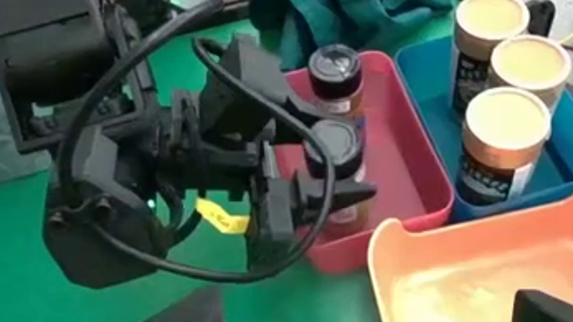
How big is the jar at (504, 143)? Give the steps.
Physical size ~ 8.8 cm
Endpoints: (492, 204), (515, 89)
Size in pixels = sqrt((515 - 492)**2 + (204 - 89)**2) = 117 px
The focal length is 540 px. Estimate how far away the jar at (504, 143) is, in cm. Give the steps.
Distance = focal length * physical size / size in pixels = 540 * 8.8 / 117 = 40.6 cm
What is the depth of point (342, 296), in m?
0.452
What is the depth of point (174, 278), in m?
0.476
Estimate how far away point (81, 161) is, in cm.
27.5
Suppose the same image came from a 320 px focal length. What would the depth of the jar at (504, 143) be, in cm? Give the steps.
Distance = focal length * physical size / size in pixels = 320 * 8.8 / 117 = 24.1 cm
